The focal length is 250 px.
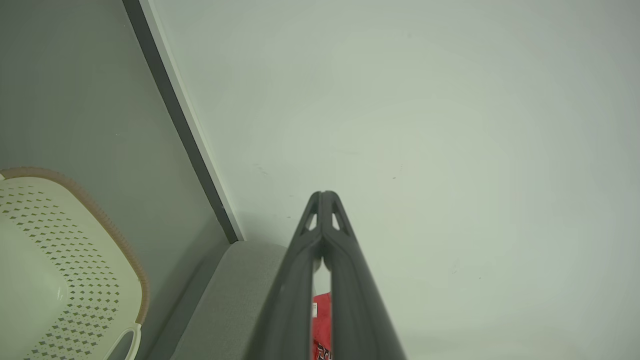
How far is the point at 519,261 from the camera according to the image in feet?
2.333

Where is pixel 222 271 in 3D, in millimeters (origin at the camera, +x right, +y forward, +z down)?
(-284, 681, 234)

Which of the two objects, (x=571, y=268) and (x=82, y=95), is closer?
(x=82, y=95)

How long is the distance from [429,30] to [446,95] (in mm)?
134

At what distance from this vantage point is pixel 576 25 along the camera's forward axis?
42.0cm

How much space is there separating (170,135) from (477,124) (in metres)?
0.765

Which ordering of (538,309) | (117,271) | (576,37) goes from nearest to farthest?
(117,271), (576,37), (538,309)

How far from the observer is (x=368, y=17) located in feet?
1.588

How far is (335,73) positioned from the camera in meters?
0.548

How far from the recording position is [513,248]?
0.686 metres

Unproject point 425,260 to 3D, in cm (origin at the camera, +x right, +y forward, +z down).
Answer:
(32.0, 74.2, 21.9)

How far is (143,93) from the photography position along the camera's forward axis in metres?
0.568

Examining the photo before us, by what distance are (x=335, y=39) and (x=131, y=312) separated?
0.641m

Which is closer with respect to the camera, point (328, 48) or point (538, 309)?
point (328, 48)

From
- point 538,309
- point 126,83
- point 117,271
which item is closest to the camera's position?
point 117,271

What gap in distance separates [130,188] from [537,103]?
2.930 ft

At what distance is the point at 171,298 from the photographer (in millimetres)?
636

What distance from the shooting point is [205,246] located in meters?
0.759

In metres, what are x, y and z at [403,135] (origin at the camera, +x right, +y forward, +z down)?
(0.198, 0.586, -0.131)

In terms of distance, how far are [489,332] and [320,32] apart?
118.8cm

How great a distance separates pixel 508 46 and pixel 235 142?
2.111ft

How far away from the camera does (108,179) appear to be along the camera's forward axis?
0.484 meters

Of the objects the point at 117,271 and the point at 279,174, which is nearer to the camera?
the point at 117,271
